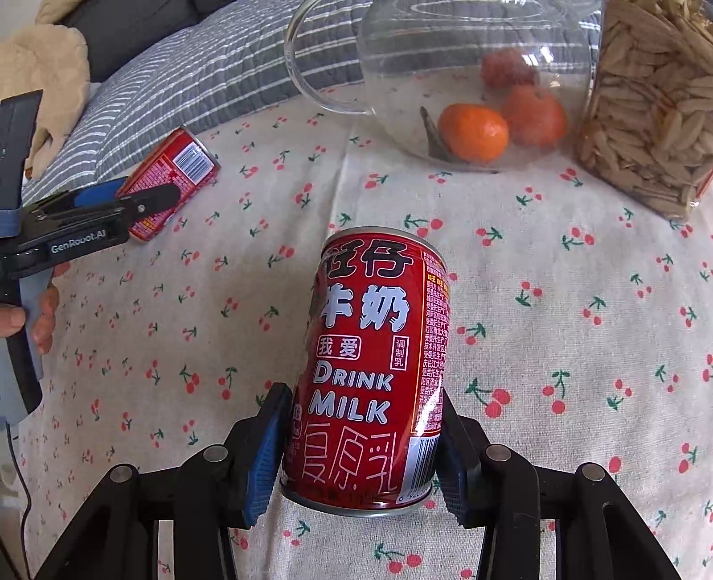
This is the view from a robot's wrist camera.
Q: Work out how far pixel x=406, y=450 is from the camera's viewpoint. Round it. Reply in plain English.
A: From the lens, pixel x=406, y=450 is about 0.08 m away.
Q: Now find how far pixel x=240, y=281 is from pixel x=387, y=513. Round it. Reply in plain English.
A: Measured in 3D, the distance from pixel x=387, y=513 to pixel x=240, y=281 is 0.14 m.
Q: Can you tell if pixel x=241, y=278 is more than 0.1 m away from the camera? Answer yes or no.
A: yes
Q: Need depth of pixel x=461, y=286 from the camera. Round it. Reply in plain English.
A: Pixel x=461, y=286 is at a depth of 0.14 m.
